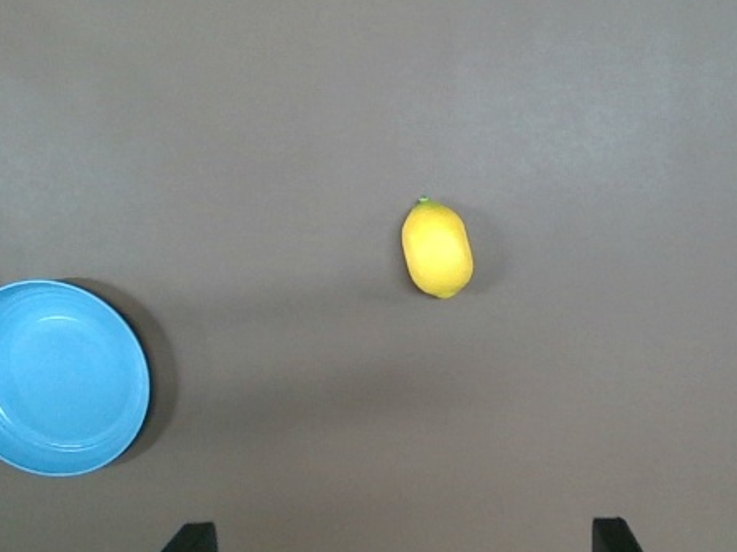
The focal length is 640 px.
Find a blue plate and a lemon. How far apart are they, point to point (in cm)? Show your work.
Blue plate: pixel (48, 368), depth ~ 62.9 cm
Lemon: pixel (435, 243), depth ~ 55.6 cm
Difference in the image plane ~ 40.6 cm
Depth difference = 62.9 - 55.6 = 7.3 cm
Distance = sqrt(difference in the image plane**2 + depth difference**2) = sqrt(40.6**2 + 7.3**2) = 41.3 cm
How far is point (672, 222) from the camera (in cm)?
60.1
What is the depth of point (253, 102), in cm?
59.3
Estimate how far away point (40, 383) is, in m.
0.632
